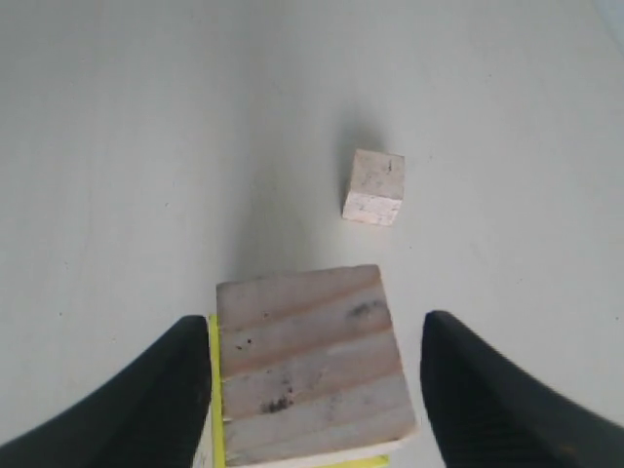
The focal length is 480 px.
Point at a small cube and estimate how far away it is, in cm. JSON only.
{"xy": [373, 200], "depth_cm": 34.9}
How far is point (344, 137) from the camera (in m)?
0.42
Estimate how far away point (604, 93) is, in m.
0.47
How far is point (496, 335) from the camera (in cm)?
34.1
